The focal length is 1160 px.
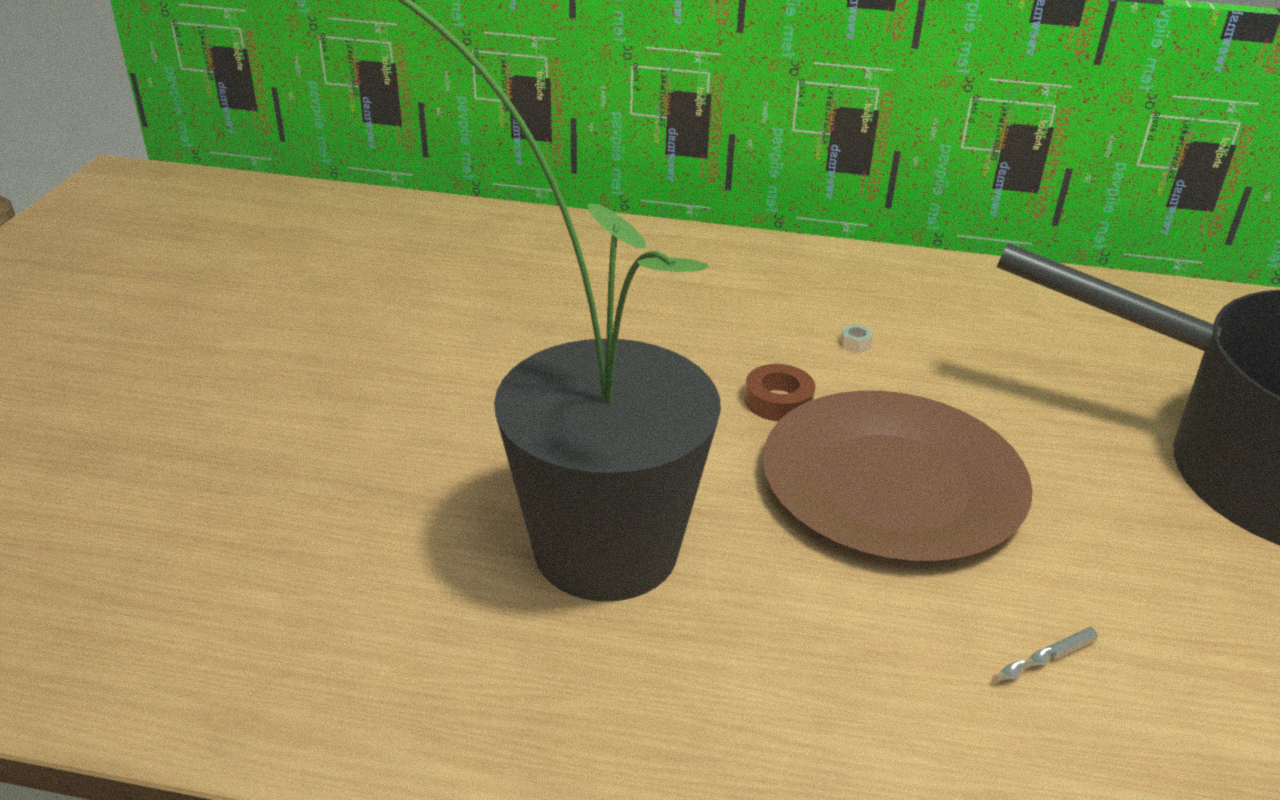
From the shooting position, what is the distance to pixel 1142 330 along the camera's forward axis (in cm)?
110.0

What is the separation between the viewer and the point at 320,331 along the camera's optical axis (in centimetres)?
106.3

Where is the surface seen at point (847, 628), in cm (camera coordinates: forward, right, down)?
(78.3, 14.0, 15.4)

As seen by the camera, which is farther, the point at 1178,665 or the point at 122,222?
the point at 122,222

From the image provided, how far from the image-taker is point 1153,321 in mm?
898

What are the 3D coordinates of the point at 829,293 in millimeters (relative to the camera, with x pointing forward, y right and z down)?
(1141, 187, -105)

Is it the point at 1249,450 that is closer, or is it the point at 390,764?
the point at 390,764

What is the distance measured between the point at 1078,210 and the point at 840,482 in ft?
1.853

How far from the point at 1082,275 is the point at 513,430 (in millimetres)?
478

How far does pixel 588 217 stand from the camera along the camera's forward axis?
125.8cm

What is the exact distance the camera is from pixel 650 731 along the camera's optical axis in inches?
27.97

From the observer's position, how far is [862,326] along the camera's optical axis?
106.7 cm

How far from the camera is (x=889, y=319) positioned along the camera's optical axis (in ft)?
3.623

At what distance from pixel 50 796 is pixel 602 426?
1.174m

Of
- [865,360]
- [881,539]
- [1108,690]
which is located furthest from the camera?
[865,360]

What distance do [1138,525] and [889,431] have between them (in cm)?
20.0

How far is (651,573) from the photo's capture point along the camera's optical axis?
0.791 meters
